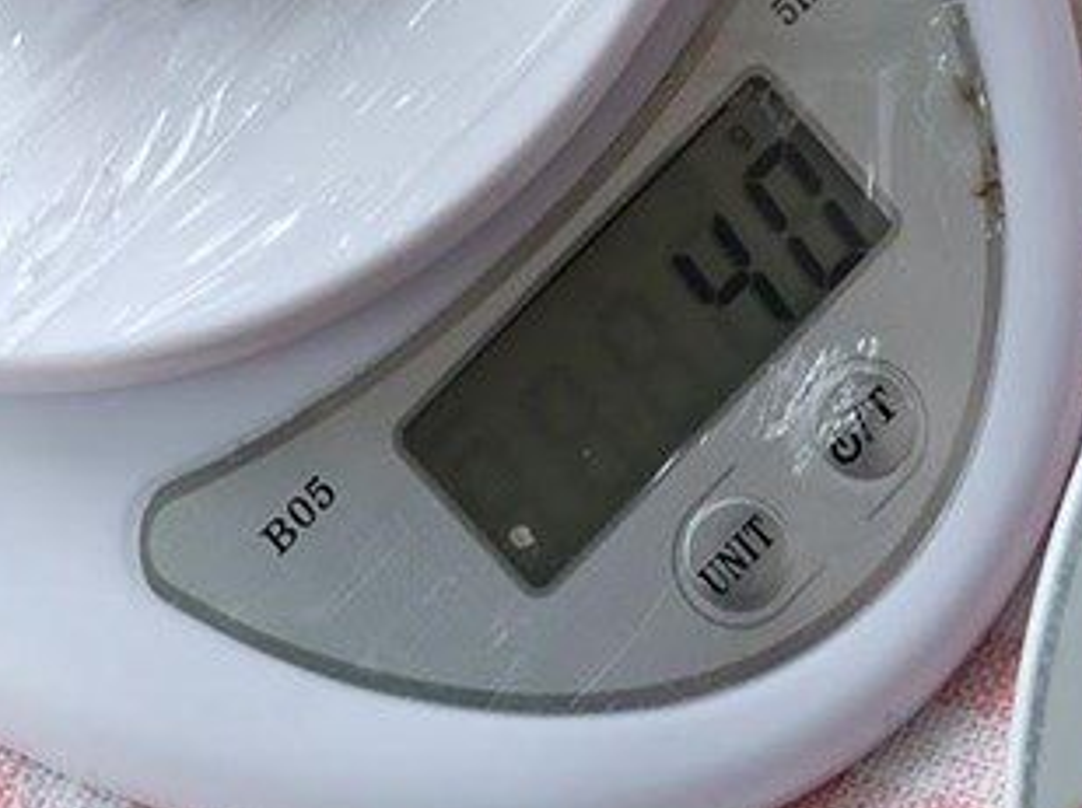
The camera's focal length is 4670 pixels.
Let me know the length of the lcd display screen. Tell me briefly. Somewhere around 48 mm.
